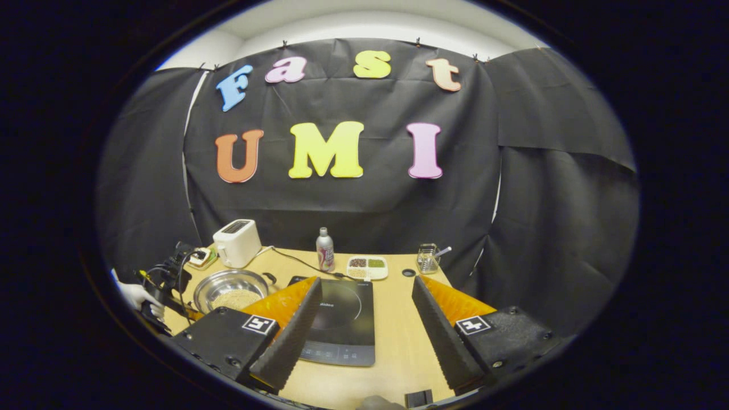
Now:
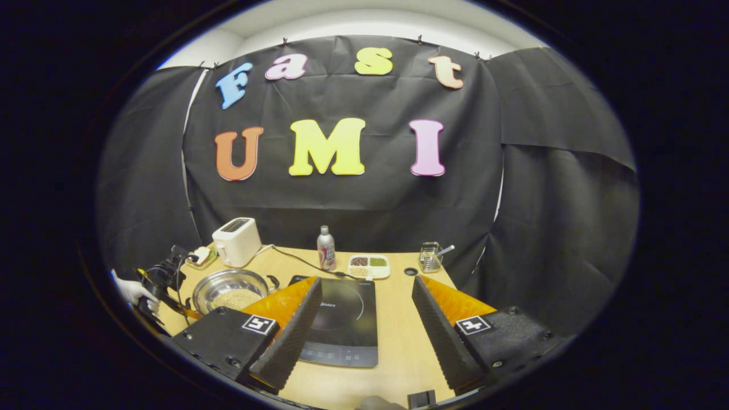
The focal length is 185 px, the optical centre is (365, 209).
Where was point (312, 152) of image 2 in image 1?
[311, 155]
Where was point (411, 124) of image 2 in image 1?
[409, 127]
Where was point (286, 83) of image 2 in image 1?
[286, 86]
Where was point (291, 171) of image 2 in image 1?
[291, 173]
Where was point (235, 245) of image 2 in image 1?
[235, 246]
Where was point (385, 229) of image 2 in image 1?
[384, 230]
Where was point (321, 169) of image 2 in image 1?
[320, 172]
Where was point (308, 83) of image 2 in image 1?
[308, 87]
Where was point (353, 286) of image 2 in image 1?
[352, 286]
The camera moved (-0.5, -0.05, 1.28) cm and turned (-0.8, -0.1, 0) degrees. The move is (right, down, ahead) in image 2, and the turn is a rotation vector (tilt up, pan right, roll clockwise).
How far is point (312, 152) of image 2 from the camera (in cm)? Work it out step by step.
Same point in image 1: (311, 155)
Lens distortion: too large to triangulate
Depth by eye ≈ 76.4 cm
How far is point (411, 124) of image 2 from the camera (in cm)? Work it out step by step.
Same point in image 1: (409, 127)
Lens distortion: too large to triangulate
Depth by eye ≈ 71.8 cm
